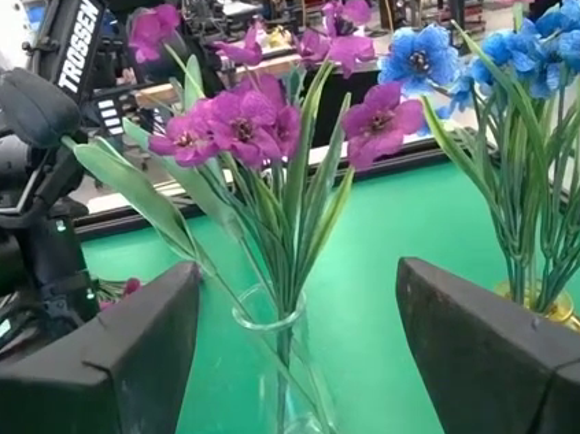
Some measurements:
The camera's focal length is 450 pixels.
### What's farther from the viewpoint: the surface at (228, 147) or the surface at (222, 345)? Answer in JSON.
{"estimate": "surface at (222, 345)"}

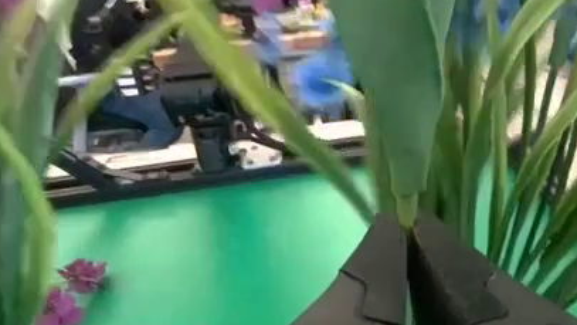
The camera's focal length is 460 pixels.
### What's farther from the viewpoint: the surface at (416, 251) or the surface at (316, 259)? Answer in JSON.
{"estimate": "surface at (316, 259)"}

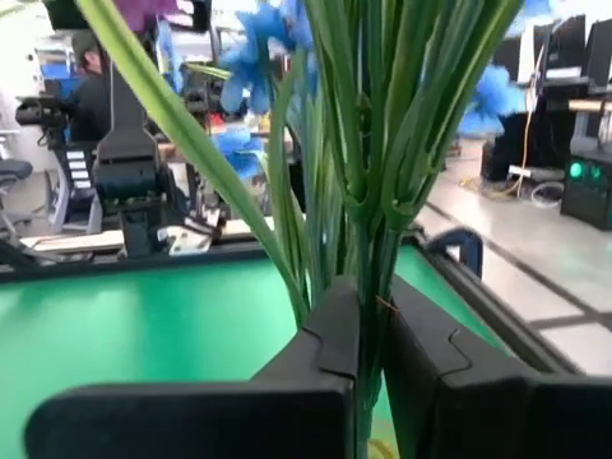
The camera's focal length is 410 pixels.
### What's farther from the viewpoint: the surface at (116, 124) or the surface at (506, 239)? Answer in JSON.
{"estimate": "surface at (506, 239)"}

